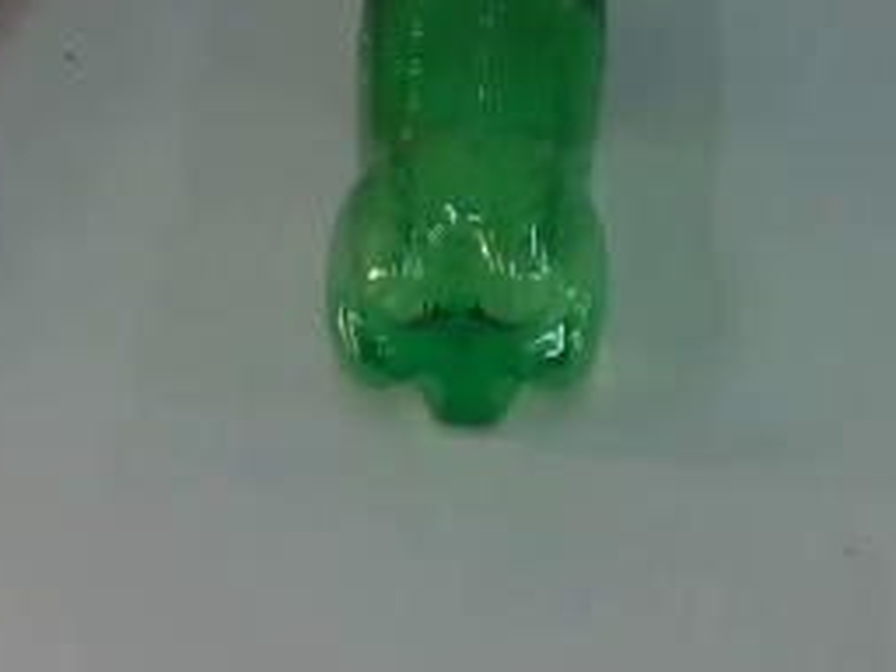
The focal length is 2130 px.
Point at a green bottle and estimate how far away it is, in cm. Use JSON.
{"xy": [463, 260], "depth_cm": 44.9}
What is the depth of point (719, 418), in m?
0.484
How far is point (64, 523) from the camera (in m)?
0.467
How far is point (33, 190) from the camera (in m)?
0.531
